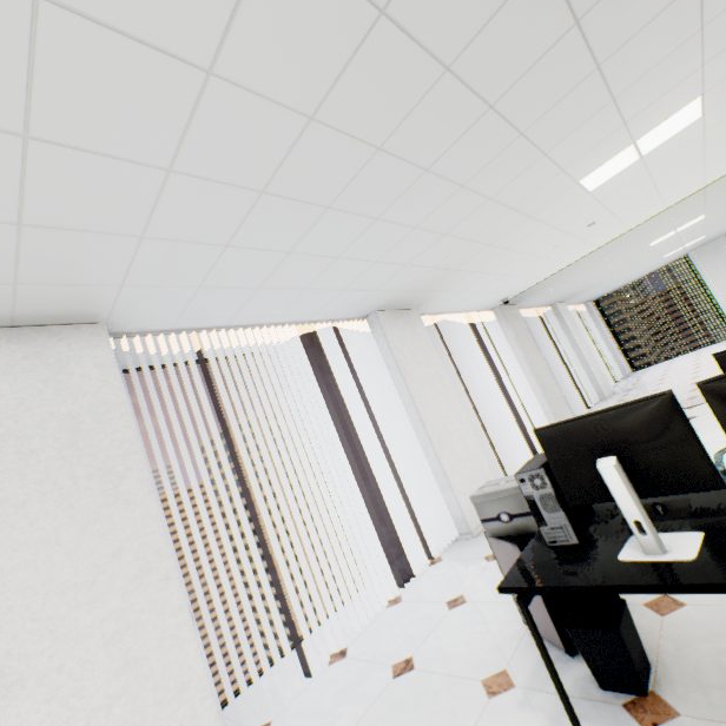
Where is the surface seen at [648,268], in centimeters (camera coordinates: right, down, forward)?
(898, -297, 1175)

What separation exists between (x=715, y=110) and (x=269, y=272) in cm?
423

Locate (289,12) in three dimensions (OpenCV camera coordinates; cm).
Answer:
(-26, -125, 135)

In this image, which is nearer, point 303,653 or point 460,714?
point 460,714

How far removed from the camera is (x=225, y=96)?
1.54 m

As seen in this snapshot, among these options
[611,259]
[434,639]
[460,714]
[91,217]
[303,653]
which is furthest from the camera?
[611,259]

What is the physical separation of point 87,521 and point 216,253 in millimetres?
1794

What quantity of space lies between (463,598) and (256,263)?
125 inches

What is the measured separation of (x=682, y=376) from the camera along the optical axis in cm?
887

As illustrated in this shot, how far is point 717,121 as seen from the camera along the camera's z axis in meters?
3.62

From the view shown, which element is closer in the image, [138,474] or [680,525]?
[680,525]

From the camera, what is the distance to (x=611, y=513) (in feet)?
5.90

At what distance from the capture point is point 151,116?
1505 mm

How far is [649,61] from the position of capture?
93.8 inches

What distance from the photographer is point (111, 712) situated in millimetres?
1975

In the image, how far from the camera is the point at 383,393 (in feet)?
16.5

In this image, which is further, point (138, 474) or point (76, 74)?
point (138, 474)

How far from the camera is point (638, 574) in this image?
127 centimetres

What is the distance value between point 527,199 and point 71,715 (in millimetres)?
4797

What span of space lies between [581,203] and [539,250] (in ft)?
3.58

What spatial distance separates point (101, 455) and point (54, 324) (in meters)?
0.93

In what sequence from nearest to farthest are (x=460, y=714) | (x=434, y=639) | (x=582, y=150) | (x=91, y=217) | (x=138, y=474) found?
(x=91, y=217), (x=460, y=714), (x=138, y=474), (x=434, y=639), (x=582, y=150)

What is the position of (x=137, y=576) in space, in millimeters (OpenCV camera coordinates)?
(-1353, 1286, 2272)
